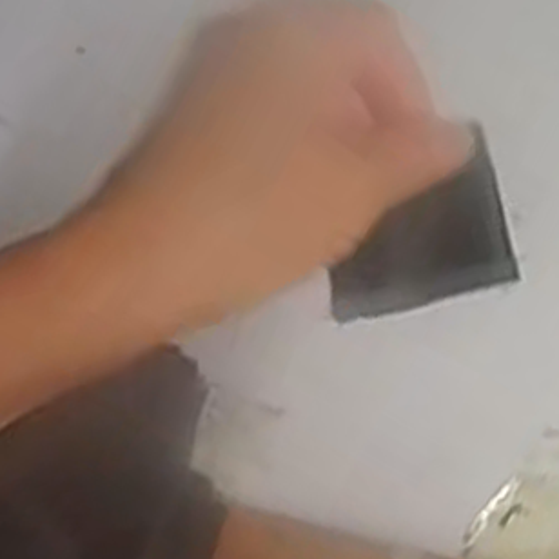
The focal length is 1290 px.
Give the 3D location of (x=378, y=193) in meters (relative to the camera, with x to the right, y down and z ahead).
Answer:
(0.025, -0.022, 0.330)

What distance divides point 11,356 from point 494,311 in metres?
0.242

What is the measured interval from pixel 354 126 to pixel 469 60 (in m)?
0.222

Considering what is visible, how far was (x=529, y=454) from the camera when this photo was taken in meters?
0.468

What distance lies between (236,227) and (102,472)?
0.174m

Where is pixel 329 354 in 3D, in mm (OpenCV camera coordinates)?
(19, 28, 488)

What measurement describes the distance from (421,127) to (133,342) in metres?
0.099

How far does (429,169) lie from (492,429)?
159mm

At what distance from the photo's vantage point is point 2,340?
0.294m

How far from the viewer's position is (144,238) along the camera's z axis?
30.4 centimetres

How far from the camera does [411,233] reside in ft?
1.188

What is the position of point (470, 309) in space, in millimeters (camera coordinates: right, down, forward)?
(73, 11, 492)

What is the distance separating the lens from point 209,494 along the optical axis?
1.490 feet

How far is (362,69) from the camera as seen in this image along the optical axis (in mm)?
331

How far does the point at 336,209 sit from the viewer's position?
322 mm

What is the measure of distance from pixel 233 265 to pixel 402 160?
56 mm

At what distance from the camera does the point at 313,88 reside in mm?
318

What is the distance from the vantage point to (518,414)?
0.474 metres

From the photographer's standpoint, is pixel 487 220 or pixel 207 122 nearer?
pixel 207 122
